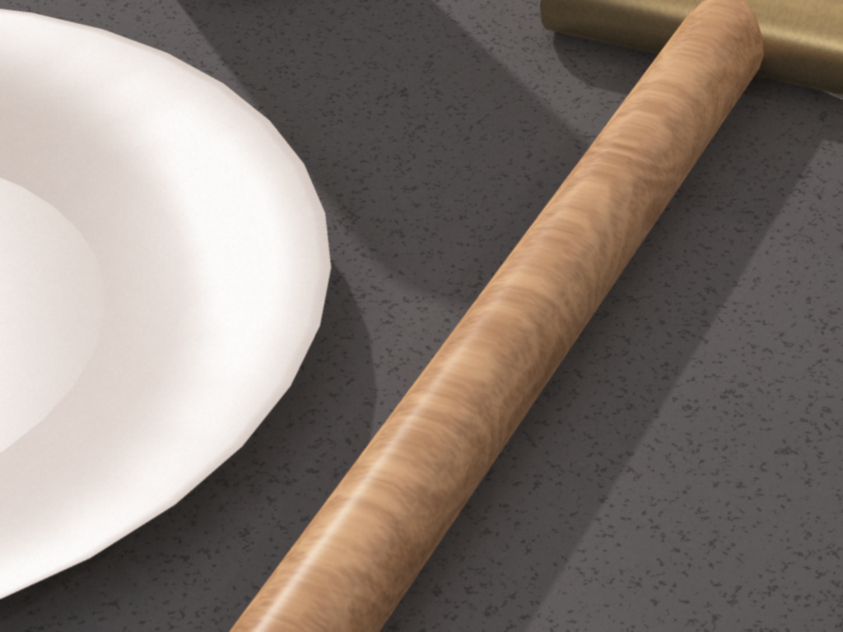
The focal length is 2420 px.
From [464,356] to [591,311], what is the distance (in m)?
0.049

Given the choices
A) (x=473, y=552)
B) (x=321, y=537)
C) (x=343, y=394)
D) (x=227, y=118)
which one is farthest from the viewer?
(x=227, y=118)

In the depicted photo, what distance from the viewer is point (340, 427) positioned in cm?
56.8

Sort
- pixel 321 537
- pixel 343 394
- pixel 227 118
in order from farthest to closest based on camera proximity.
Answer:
pixel 227 118
pixel 343 394
pixel 321 537

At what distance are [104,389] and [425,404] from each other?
8.4 centimetres

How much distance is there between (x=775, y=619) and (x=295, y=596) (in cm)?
10.5

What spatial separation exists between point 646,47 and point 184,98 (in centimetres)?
13.6

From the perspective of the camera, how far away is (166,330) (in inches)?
22.97

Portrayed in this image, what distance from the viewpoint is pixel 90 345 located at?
58.8 cm

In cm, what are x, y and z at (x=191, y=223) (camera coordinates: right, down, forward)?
(-5.9, -2.4, 61.6)

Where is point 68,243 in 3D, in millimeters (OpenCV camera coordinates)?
(-91, -19, 623)

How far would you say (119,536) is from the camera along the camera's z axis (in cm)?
51.0

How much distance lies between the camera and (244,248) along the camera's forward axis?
1.976 feet

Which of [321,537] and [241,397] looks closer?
[321,537]

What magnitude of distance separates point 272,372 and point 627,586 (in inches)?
3.80

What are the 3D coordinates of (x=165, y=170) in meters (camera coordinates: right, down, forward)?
(-0.067, -0.038, 0.635)

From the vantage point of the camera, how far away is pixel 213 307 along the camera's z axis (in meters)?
0.586

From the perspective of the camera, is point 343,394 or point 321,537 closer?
point 321,537

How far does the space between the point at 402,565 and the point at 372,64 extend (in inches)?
9.13

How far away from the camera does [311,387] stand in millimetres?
580

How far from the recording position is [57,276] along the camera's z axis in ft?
2.005

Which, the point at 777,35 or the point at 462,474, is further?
the point at 777,35

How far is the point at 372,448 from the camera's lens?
525 mm
